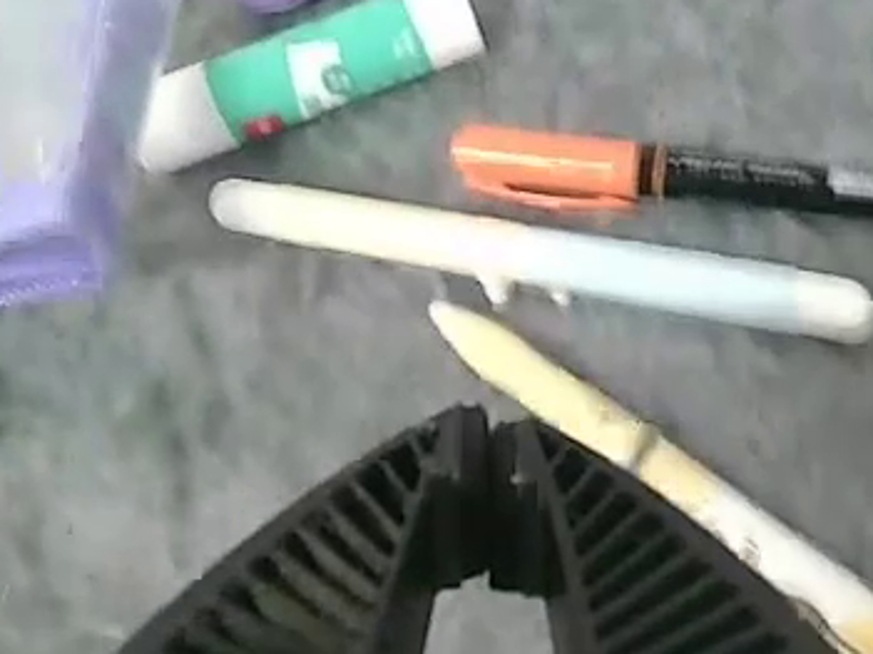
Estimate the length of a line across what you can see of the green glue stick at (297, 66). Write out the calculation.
Physical size: about 1.9 cm
Opposite edges: (284, 30), (316, 114)
Size in pixels = sqrt((316 - 284)^2 + (114 - 30)^2) = 90 px
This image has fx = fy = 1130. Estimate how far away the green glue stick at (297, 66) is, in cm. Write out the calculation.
Distance = focal length * physical size / size in pixels = 1130 * 1.9 / 90 = 23.9 cm
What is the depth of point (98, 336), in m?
0.256
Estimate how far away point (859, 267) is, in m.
0.231
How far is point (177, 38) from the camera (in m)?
0.277
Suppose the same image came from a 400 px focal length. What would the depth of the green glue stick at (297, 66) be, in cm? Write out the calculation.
Distance = focal length * physical size / size in pixels = 400 * 1.9 / 90 = 8.4 cm
